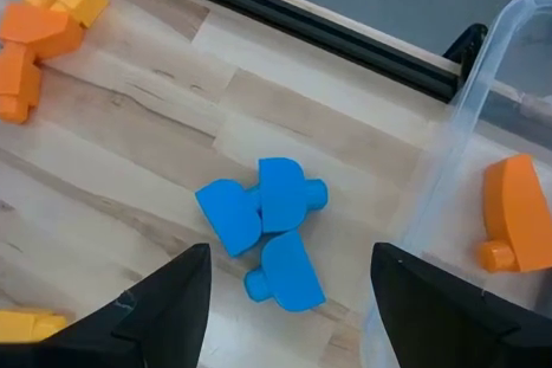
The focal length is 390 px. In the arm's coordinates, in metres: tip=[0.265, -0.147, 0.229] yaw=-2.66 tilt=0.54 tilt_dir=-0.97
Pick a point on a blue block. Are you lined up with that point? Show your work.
Blue block: pixel (285, 281)
Where the gripper would land: (295, 265)
Offset right in the image: about -0.009 m
Offset up in the image: about -0.012 m
Image right, in the arm's axes = (cos(yaw), sin(yaw)) = (cos(-2.66), sin(-2.66)) = (-0.886, -0.463)
Image up, in the arm's axes = (-sin(yaw), cos(yaw)) = (0.463, -0.886)
Move = offset right * image right + offset up * image up = -0.009 * (-0.886, -0.463) + (-0.012) * (0.463, -0.886) = (0.002, 0.015) m
Target = tip + move = (0.265, -0.147) + (0.002, 0.015) = (0.267, -0.132) m
Distance to move = sqrt(0.002^2 + 0.015^2) = 0.015 m
Lined up (within 0.02 m)? 0.015 < 0.02, so yes
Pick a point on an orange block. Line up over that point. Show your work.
Orange block: pixel (521, 249)
Where the gripper would land: (295, 265)
Offset right in the image: about 0.184 m
Offset up in the image: about 0.013 m
Image right, in the arm's axes = (cos(yaw), sin(yaw)) = (cos(-2.66), sin(-2.66)) = (-0.886, -0.463)
Image up, in the arm's axes = (-sin(yaw), cos(yaw)) = (0.463, -0.886)
Move = offset right * image right + offset up * image up = 0.184 * (-0.886, -0.463) + 0.013 * (0.463, -0.886) = (-0.157, -0.097) m
Target = tip + move = (0.265, -0.147) + (-0.157, -0.097) = (0.108, -0.244) m
Distance to move = sqrt((-0.157)^2 + (-0.097)^2) = 0.185 m
Lined up before moving (within 0.02 m)? 0.185 >= 0.02, so no
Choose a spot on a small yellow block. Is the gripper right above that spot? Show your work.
Small yellow block: pixel (18, 325)
Where the gripper would land: (295, 265)
Offset right in the image: about -0.229 m
Offset up in the image: about -0.051 m
Image right, in the arm's axes = (cos(yaw), sin(yaw)) = (cos(-2.66), sin(-2.66)) = (-0.886, -0.463)
Image up, in the arm's axes = (-sin(yaw), cos(yaw)) = (0.463, -0.886)
Move = offset right * image right + offset up * image up = -0.229 * (-0.886, -0.463) + (-0.051) * (0.463, -0.886) = (0.179, 0.151) m
Target = tip + move = (0.265, -0.147) + (0.179, 0.151) = (0.444, 0.004) m
Distance to move = sqrt(0.179^2 + 0.151^2) = 0.234 m
Lined up (within 0.02 m)? 0.234 >= 0.02, so no
